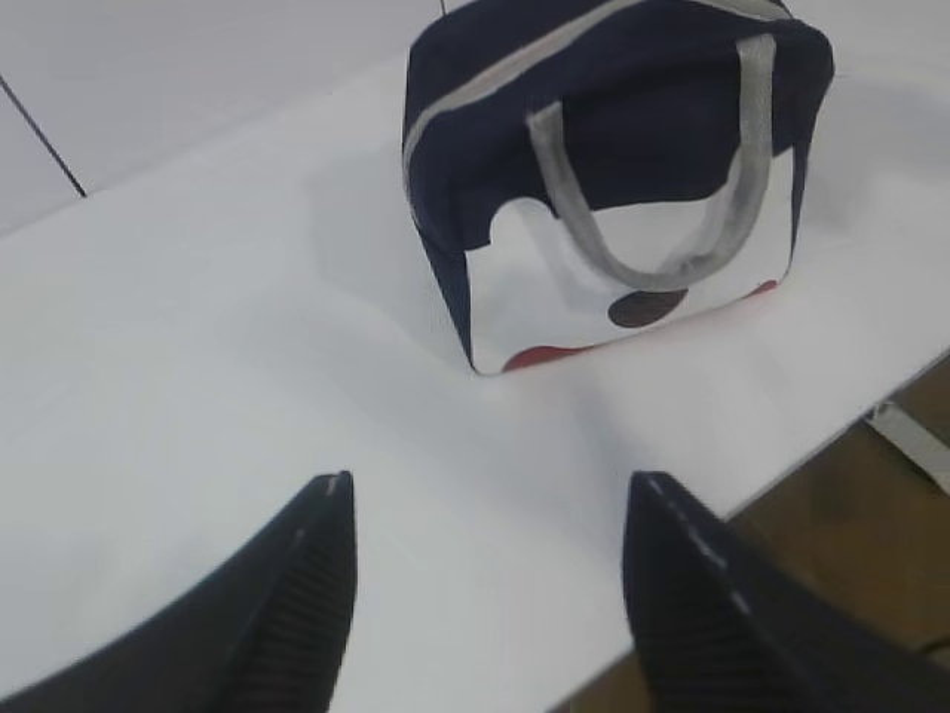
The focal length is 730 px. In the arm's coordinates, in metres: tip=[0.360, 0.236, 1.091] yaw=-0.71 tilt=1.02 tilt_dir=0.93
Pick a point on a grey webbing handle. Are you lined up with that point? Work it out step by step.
Grey webbing handle: pixel (757, 51)
Spot straight below the gripper: below the picture
Offset right in the picture ≈ 0.128 m
Offset up in the picture ≈ 0.300 m
Picture right, in the arm's axes = (cos(yaw), sin(yaw)) = (cos(-0.71), sin(-0.71)) = (0.758, -0.652)
Picture up, in the arm's axes = (-sin(yaw), cos(yaw)) = (0.652, 0.758)
Move = offset right × picture right + offset up × picture up = 0.128 × (0.758, -0.652) + 0.300 × (0.652, 0.758) = (0.293, 0.144) m
New position = tip + move = (0.360, 0.236) + (0.293, 0.144) = (0.653, 0.380) m
Length of the move = √(0.293² + 0.144²) = 0.326 m
Lined up (within 0.02 m)? 0.326 ≥ 0.02, so no
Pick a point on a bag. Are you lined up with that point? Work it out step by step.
Bag: pixel (588, 112)
Spot straight below the gripper: below the picture
Offset right in the picture ≈ 0.041 m
Offset up in the picture ≈ 0.274 m
Picture right, in the arm's axes = (cos(yaw), sin(yaw)) = (cos(-0.71), sin(-0.71)) = (0.758, -0.652)
Picture up, in the arm's axes = (-sin(yaw), cos(yaw)) = (0.652, 0.758)
Move = offset right × picture right + offset up × picture up = 0.041 × (0.758, -0.652) + 0.274 × (0.652, 0.758) = (0.210, 0.181) m
New position = tip + move = (0.360, 0.236) + (0.210, 0.181) = (0.570, 0.417) m
Length of the move = √(0.210² + 0.181²) = 0.277 m
Lined up (within 0.02 m)? 0.277 ≥ 0.02, so no
